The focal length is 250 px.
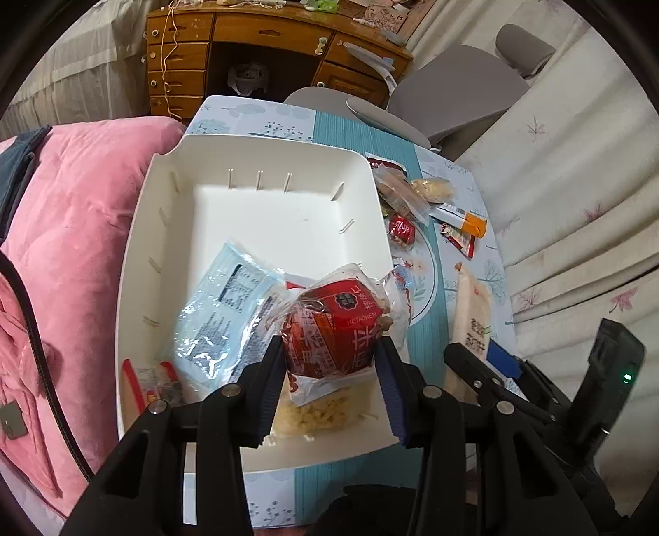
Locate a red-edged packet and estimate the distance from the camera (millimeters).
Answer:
[152,379], 160 millimeters

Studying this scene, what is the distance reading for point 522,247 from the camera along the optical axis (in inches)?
16.47

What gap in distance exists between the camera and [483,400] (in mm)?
127

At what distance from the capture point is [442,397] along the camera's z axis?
71 millimetres

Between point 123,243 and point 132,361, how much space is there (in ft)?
1.179

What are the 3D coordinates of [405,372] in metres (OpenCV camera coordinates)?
(0.028, 0.034, 0.087)

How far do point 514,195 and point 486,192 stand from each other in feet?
0.278

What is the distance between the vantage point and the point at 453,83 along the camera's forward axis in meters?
0.530

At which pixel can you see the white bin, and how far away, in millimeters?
(136, 264), 175 millimeters

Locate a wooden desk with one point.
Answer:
(246, 54)

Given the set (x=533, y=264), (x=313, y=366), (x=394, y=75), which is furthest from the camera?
(x=394, y=75)

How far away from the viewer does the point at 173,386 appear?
0.188m

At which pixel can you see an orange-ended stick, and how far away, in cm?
(461, 217), 38.8 cm

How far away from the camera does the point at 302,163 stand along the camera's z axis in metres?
0.283

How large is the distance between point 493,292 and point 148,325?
0.544 meters

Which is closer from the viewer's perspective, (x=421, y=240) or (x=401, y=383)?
(x=401, y=383)

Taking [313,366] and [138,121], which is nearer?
[313,366]

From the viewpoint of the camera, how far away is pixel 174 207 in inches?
10.31

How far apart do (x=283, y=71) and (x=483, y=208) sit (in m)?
1.318

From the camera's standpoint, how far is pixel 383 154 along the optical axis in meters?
0.434

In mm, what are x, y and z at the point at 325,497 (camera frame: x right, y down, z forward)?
(-3, 253, 215)

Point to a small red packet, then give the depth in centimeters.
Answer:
(401, 229), 33.8 centimeters

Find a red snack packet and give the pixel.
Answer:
(333, 330)
